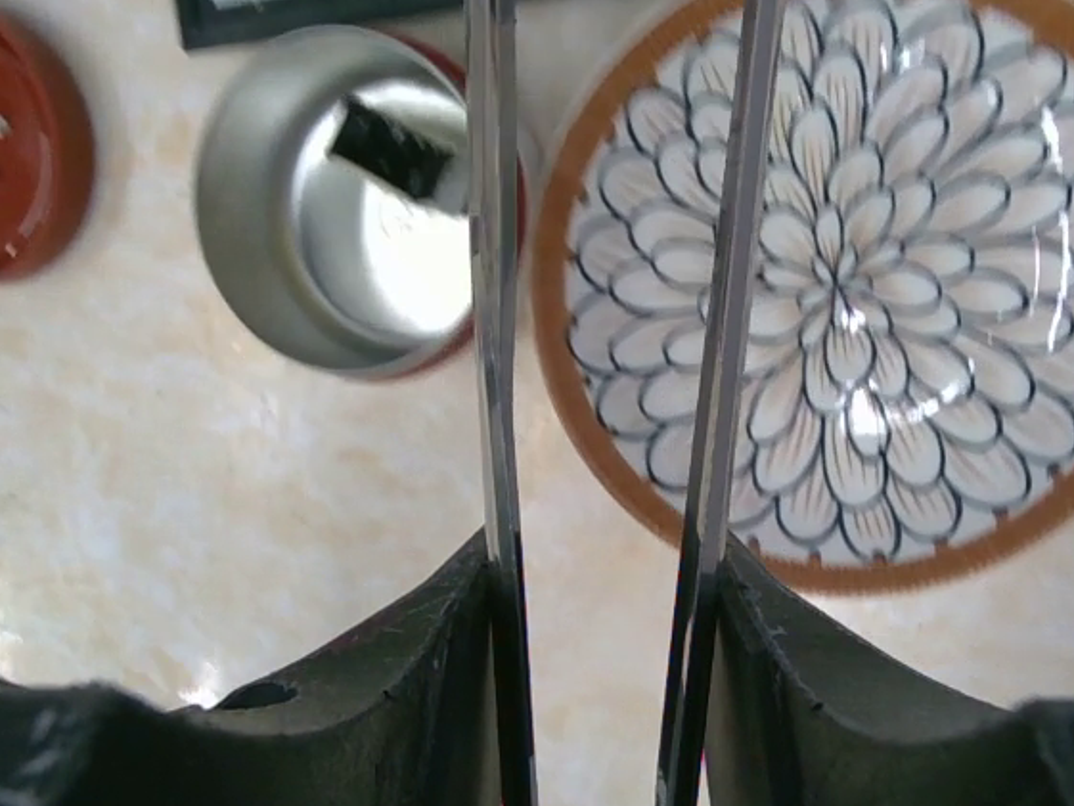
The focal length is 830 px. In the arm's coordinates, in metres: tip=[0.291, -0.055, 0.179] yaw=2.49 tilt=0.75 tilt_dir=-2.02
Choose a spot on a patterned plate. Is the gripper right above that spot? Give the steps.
Patterned plate: pixel (981, 268)
Spot straight below the gripper: (691, 421)
Offset right in the picture ≈ 0.096 m
Offset up in the picture ≈ 0.054 m
Picture right, in the arm's axes = (cos(yaw), sin(yaw)) = (cos(2.49), sin(2.49)) = (-0.795, 0.606)
Picture up, in the arm's axes = (-sin(yaw), cos(yaw)) = (-0.606, -0.795)
Move = offset right × picture right + offset up × picture up = 0.096 × (-0.795, 0.606) + 0.054 × (-0.606, -0.795) = (-0.109, 0.015) m
Goal = tip + move = (0.291, -0.055) + (-0.109, 0.015) = (0.182, -0.040) m
Length of the move = √((-0.109)² + 0.015²) = 0.110 m
Lined up (within 0.02 m)? 0.110 ≥ 0.02, so no
